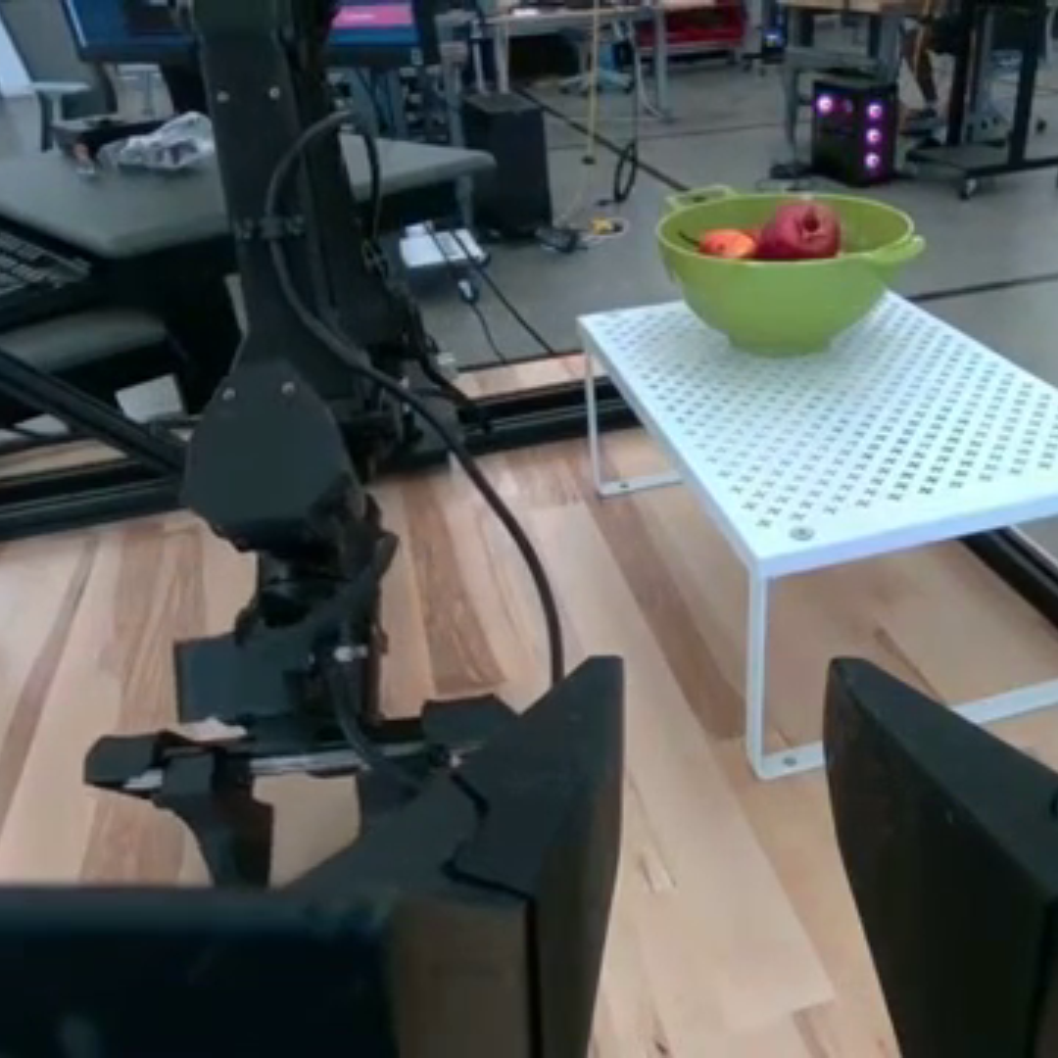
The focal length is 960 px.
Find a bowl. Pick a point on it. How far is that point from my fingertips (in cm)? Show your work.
Where the fingertips would meet: pixel (734, 692), depth ≈ 10.9 cm
Bowl: pixel (783, 307), depth ≈ 53.0 cm
Ahead = object depth − fingertip depth = 53.0 − 10.9 = 42.1 cm
Right of the fingertips ≈ 6.8 cm
Down from the fingertips ≈ -14.3 cm
Distance = √(ahead² + right² + down²) = √(42.1² + 6.8² + (-14.3)²) = 45.0 cm
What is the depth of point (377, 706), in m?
0.42
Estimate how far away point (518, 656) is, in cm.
56.5
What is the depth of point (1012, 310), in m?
3.57
